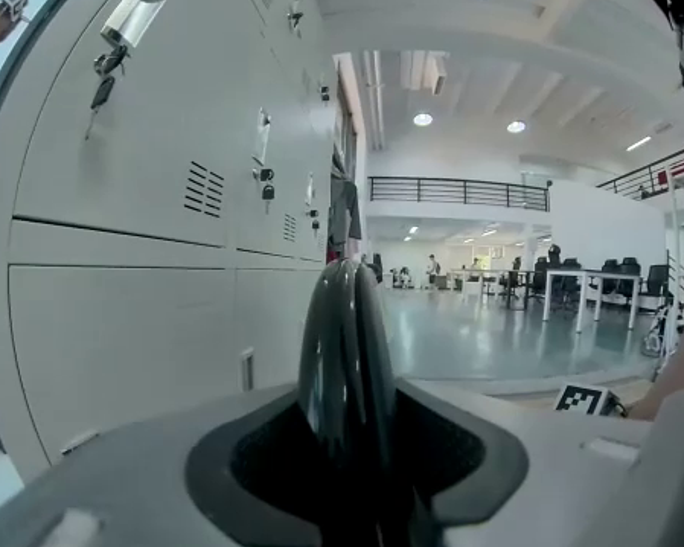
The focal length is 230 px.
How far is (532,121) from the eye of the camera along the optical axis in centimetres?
507.8

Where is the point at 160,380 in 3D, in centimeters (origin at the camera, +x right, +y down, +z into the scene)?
(-19.5, 11.6, 19.9)

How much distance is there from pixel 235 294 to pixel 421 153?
300.81 inches

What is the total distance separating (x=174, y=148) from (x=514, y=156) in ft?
27.659

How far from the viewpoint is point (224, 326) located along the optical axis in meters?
0.317

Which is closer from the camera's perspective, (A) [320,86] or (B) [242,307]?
(B) [242,307]

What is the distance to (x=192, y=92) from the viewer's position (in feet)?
0.660

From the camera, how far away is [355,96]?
4.725 metres

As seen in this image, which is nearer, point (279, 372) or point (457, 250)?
point (279, 372)

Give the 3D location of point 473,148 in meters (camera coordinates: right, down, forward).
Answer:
(4.025, -3.850, 5.973)

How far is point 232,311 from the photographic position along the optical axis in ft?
1.097

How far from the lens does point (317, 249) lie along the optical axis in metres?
0.793

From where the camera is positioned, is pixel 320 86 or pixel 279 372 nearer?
pixel 279 372

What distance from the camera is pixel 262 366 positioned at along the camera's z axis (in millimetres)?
433

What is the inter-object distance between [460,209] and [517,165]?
97.57 inches

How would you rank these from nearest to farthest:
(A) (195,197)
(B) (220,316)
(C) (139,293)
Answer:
(C) (139,293) < (A) (195,197) < (B) (220,316)

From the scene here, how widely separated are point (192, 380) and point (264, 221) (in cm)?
29.2

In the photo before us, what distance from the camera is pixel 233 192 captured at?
318 millimetres

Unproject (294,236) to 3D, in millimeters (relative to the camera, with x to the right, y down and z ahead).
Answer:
(-121, -94, 578)

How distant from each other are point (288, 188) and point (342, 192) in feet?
4.136

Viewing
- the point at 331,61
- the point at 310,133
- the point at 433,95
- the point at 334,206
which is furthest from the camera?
the point at 433,95

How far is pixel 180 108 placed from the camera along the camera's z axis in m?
0.192

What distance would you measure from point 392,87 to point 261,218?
6757 millimetres
